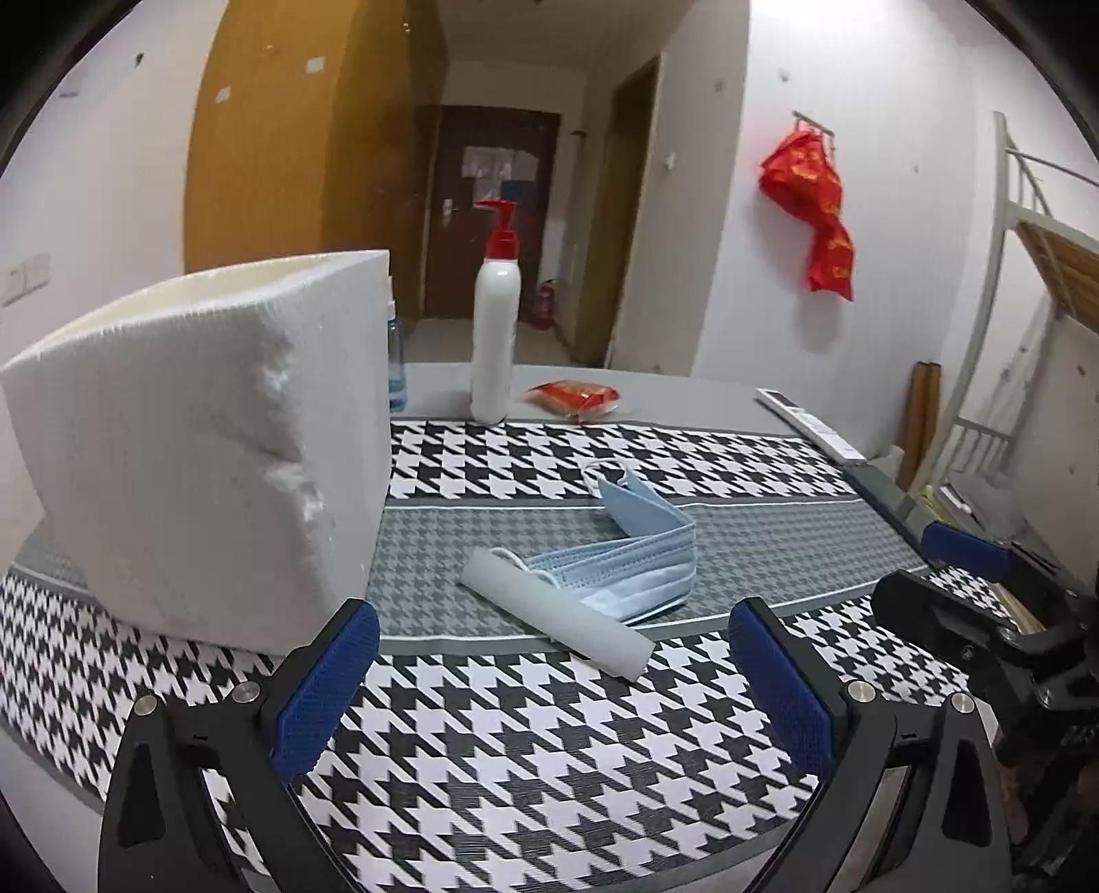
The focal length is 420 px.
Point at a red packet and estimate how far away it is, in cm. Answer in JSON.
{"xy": [575, 397], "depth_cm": 40.7}
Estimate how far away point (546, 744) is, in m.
0.154
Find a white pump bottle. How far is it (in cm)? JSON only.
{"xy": [496, 323], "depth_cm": 33.1}
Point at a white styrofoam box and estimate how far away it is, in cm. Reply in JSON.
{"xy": [200, 447], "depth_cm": 9.8}
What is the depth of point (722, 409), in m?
0.501
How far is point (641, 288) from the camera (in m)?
1.791
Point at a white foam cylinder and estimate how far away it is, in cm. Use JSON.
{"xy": [557, 613], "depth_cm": 20.0}
